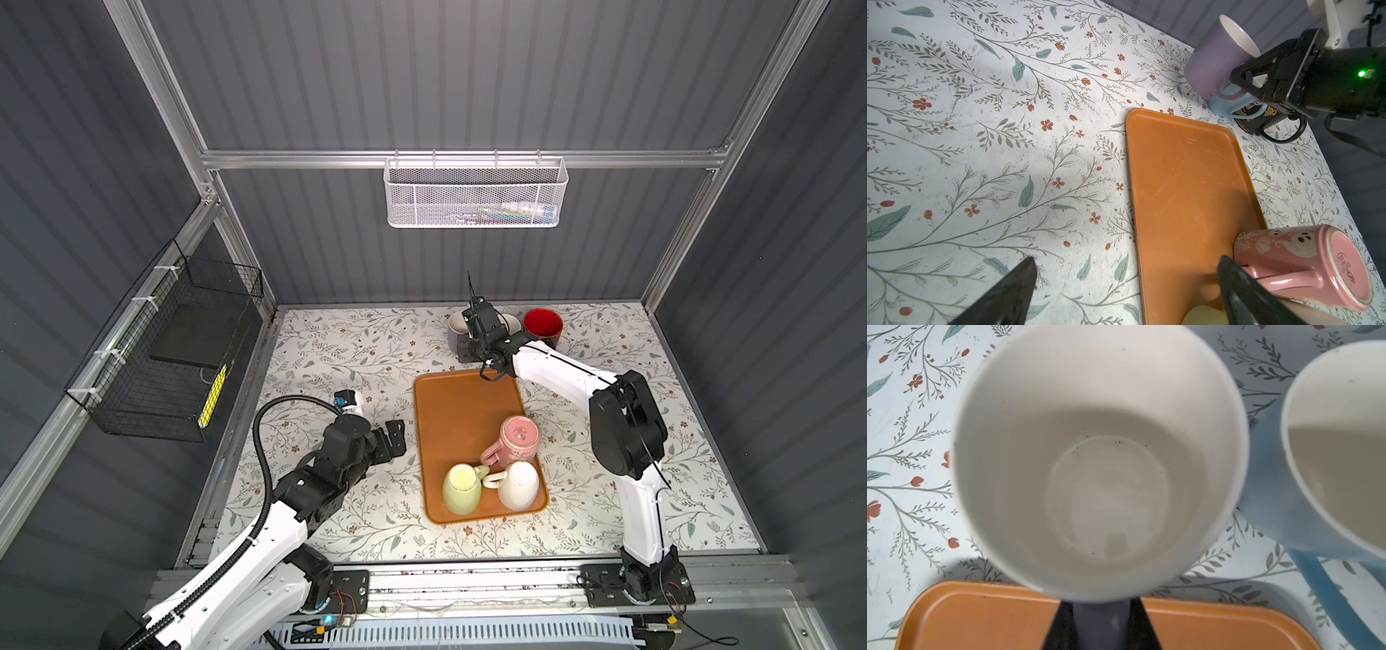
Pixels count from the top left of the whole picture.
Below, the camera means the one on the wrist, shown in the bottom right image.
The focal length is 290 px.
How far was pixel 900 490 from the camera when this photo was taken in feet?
0.75

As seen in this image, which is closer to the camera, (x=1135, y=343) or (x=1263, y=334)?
(x=1135, y=343)

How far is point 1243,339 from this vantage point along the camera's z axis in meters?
0.24

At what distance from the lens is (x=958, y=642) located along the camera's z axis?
0.20m

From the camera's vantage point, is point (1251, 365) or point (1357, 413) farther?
point (1251, 365)

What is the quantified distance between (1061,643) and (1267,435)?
0.11m

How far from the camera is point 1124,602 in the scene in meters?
0.08

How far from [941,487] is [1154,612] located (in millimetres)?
186

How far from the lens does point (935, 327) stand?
0.839 ft

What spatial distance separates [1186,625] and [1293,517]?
0.337 ft

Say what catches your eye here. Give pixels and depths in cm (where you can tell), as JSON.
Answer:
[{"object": "orange tray", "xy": [973, 640], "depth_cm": 20.3}, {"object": "purple mug", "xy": [1097, 453]}]

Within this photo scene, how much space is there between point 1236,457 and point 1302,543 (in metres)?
0.09

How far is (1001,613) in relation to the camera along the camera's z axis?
0.20 meters

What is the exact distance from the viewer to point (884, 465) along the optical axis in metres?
0.23

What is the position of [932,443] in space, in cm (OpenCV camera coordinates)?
(-16.8, -3.5, 23.4)

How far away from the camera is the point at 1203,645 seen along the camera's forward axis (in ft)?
0.65

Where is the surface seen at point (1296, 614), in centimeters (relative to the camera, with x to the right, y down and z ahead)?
(10.5, 7.2, 20.3)
